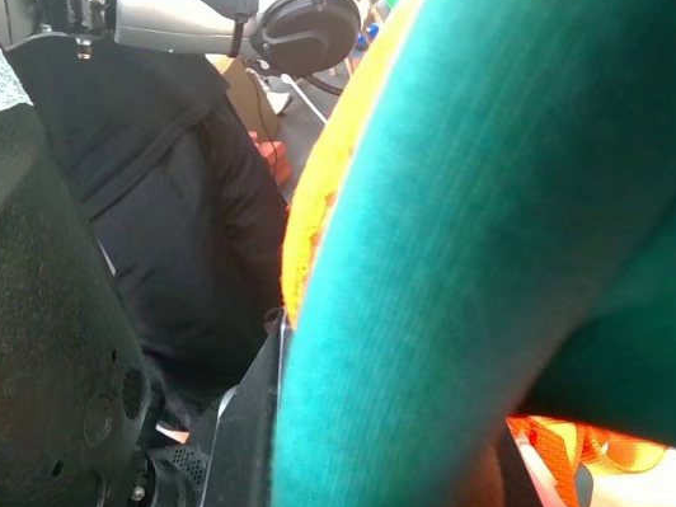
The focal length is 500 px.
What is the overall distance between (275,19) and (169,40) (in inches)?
2.52

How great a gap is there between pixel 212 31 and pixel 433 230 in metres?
0.285

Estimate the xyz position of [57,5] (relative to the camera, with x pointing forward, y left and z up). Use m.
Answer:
(0.248, 0.143, 0.126)

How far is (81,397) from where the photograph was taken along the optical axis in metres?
0.178

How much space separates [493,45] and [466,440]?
48 mm

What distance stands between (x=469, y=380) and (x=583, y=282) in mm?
18

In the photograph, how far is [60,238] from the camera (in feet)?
0.580

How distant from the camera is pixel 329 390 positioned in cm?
6.2

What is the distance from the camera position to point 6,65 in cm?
17.1

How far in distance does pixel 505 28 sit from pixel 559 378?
46 millimetres

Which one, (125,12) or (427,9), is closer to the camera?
(427,9)

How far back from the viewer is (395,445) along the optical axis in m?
0.062

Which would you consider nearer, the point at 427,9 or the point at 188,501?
the point at 427,9

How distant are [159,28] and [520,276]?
290 mm

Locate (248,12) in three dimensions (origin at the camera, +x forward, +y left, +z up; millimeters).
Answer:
(298, 54, 144)

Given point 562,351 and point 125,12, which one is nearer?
point 562,351

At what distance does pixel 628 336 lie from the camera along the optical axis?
0.214ft

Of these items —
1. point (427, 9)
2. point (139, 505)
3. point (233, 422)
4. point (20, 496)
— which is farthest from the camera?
point (139, 505)

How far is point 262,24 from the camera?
11.92 inches

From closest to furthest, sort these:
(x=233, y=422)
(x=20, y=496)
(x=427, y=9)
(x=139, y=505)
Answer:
(x=427, y=9) < (x=233, y=422) < (x=20, y=496) < (x=139, y=505)

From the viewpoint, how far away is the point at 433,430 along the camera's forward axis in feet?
0.205

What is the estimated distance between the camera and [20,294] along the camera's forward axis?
15.2 centimetres

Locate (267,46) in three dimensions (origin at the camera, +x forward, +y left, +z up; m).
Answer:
(0.308, 0.044, 0.127)
